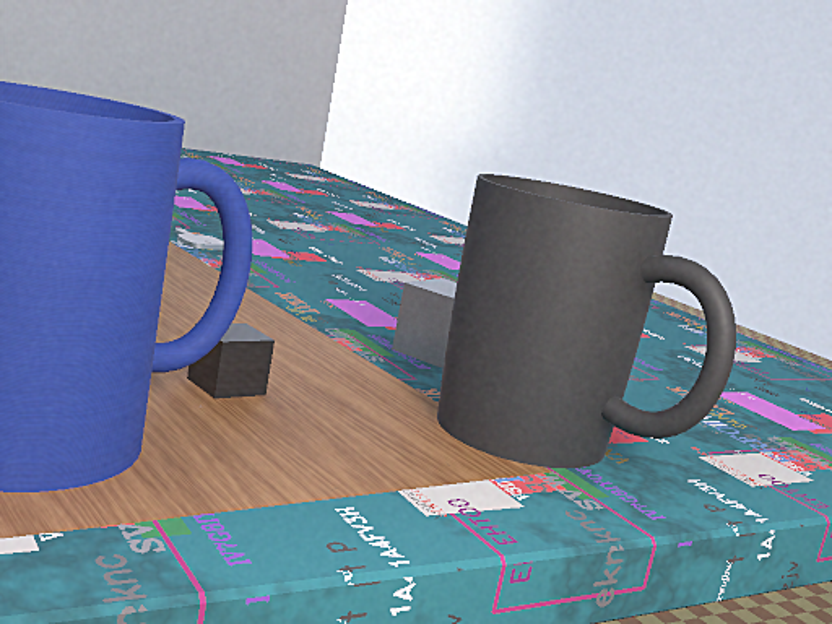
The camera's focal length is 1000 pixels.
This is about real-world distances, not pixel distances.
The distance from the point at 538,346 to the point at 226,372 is 4.6 inches.
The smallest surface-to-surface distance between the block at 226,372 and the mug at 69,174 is 0.9 inches.
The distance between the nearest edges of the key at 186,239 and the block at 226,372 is 9.9 inches.
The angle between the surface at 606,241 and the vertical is 0 degrees.
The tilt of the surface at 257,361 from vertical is 0 degrees.
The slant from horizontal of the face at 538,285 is 89 degrees.
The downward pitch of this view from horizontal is 13 degrees.
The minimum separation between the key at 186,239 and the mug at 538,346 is 10.8 inches.
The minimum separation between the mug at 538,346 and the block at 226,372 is 2.7 inches.
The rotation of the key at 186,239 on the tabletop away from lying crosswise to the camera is 51 degrees.
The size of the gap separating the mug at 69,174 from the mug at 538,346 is 3.3 inches.
